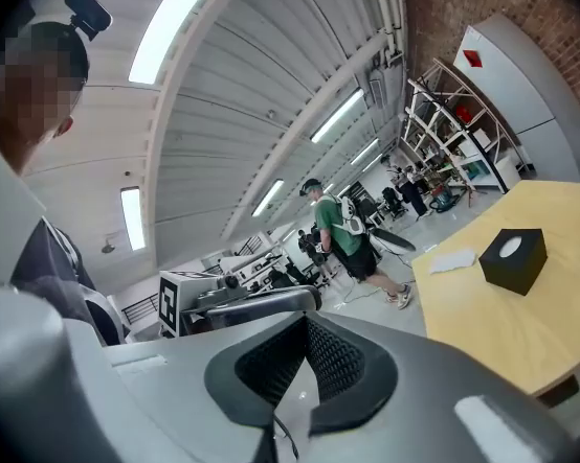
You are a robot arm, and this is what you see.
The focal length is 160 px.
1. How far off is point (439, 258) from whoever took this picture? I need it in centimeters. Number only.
42.3
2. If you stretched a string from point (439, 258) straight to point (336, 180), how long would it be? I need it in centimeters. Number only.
520.1
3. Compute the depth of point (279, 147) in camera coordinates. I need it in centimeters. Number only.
263.8
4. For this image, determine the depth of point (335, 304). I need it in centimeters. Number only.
259.4
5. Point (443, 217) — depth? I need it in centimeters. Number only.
212.6
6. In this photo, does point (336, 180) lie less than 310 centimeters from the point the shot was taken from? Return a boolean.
False
